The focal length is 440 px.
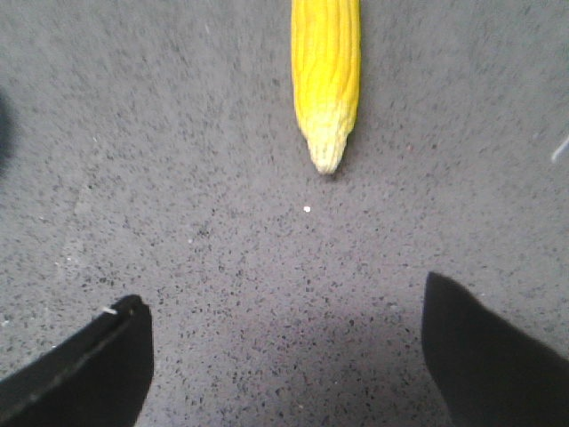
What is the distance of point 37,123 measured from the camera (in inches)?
12.26

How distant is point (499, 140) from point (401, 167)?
74mm

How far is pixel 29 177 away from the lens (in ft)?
0.955

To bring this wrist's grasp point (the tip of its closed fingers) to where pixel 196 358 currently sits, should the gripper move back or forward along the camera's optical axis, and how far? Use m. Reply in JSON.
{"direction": "forward", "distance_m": 0.122}

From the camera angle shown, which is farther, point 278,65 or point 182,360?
point 278,65

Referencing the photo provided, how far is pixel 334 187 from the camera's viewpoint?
0.947 ft

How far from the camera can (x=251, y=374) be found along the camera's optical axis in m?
0.235

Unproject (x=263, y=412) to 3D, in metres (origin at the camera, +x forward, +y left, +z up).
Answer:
(0.227, 0.009, -0.107)

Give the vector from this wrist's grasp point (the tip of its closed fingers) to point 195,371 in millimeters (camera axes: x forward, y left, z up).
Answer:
(119, 49, -58)

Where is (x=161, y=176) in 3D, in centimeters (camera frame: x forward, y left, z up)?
(29.2, 8.0, 1.8)

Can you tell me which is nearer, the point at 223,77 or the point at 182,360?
the point at 182,360

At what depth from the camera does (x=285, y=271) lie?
262 mm

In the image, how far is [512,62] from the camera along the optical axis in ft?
1.121

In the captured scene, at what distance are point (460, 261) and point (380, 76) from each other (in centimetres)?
15.1

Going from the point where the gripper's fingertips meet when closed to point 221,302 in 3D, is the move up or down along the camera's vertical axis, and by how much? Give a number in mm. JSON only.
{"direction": "down", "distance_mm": 26}

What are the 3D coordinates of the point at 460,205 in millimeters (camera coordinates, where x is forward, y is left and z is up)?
(283, -115, -1)

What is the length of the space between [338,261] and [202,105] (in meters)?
0.151

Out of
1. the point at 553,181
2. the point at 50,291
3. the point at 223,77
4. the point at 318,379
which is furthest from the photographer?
the point at 223,77

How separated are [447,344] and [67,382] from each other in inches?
3.13

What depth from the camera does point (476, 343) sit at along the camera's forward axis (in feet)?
0.292

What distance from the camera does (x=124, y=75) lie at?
1.095 ft

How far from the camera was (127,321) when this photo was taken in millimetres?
99

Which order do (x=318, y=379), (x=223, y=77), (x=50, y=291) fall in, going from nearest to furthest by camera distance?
(x=318, y=379), (x=50, y=291), (x=223, y=77)

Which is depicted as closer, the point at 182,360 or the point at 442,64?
the point at 182,360

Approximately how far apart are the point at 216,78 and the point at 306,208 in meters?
0.128

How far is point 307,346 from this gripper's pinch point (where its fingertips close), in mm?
134

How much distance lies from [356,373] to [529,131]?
0.209 metres
